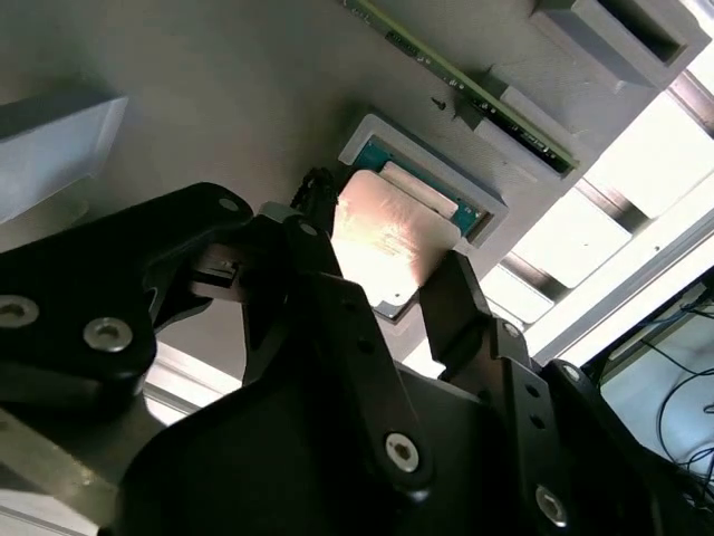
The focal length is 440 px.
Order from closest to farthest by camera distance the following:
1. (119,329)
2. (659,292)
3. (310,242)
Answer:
(119,329) < (310,242) < (659,292)

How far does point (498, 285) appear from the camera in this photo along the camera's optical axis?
0.601 ft

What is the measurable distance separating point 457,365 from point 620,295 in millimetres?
104

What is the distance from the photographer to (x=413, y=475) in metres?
0.062

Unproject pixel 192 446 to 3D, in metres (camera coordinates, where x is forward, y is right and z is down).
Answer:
(0.060, -0.022, 0.025)

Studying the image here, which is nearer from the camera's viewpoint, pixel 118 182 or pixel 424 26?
pixel 424 26

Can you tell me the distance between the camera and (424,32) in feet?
0.429

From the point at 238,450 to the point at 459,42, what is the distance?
125 mm

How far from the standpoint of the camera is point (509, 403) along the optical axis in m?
0.088

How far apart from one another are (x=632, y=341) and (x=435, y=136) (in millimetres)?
1013

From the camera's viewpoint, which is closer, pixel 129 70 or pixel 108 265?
pixel 108 265

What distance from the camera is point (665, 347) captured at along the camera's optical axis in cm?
108.0

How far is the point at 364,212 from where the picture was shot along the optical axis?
0.145m

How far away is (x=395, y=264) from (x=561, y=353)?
0.101 meters

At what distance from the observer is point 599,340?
196 millimetres

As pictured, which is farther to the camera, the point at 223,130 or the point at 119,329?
the point at 223,130

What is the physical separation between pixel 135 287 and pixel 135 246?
12 millimetres

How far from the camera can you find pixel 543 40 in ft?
0.429

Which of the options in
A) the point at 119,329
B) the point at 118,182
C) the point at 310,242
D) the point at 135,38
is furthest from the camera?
the point at 118,182

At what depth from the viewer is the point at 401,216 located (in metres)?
0.146

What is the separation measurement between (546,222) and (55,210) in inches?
7.33

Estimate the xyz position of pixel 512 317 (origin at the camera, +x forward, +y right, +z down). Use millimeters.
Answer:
(193, 69, 23)

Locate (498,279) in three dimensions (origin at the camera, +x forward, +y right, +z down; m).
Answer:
(0.181, 0.059, 0.006)
